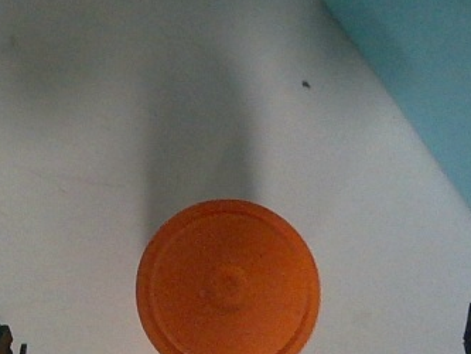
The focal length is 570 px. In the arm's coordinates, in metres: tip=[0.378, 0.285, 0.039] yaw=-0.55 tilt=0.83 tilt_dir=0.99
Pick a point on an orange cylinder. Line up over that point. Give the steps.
Orange cylinder: at (228, 290)
Going straight down, the gripper lands at: (199, 340)
Error right in the image ≈ 0.007 m
Error up in the image ≈ 0.012 m
Image right, in the arm's axes = (cos(yaw), sin(yaw)) = (cos(-0.55), sin(-0.55)) = (0.853, -0.523)
Image up, in the arm's axes = (-sin(yaw), cos(yaw)) = (0.523, 0.853)
Move = error right × image right + error up × image up = 0.007 × (0.853, -0.523) + 0.012 × (0.523, 0.853) = (0.012, 0.007) m
Target = tip + move = (0.378, 0.285) + (0.012, 0.007) = (0.390, 0.292) m
Distance to move = √(0.012² + 0.007²) = 0.014 m
Already lined up (within 0.02 m)? 0.014 < 0.02, so yes
